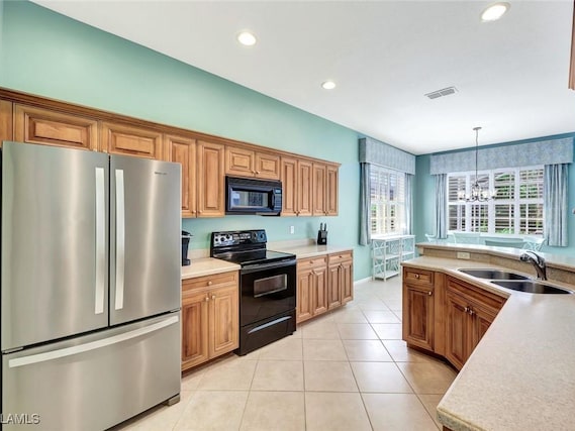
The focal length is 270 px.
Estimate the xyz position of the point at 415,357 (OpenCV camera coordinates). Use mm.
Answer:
(1269, 1403, 2636)

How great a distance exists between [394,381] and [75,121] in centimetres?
317

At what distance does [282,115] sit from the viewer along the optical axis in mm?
3842

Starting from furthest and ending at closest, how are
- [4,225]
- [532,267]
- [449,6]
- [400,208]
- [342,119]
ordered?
[400,208] → [342,119] → [532,267] → [449,6] → [4,225]

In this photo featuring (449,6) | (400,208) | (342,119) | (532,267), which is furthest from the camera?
(400,208)

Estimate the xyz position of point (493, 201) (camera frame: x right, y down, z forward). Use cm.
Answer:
(480, -33, 617)

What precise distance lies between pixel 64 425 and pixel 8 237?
1115 mm

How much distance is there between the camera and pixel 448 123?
14.9ft

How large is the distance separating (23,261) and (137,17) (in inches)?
77.5

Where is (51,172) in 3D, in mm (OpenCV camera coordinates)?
(-1320, -243, 1546)

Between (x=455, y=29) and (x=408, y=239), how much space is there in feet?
16.7

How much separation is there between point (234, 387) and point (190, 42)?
9.91 ft

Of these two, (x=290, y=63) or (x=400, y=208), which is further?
(x=400, y=208)

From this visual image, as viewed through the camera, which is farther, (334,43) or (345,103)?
(345,103)

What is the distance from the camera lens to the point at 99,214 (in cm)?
169

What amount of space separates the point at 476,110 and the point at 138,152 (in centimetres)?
447

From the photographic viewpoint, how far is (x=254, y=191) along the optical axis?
3.07 m

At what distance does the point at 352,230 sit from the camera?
5110 millimetres

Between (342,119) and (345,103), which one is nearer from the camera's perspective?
(345,103)

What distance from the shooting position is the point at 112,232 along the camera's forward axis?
5.70 feet

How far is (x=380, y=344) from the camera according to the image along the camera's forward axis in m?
2.92

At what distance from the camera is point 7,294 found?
1447mm

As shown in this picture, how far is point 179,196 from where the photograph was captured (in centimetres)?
208
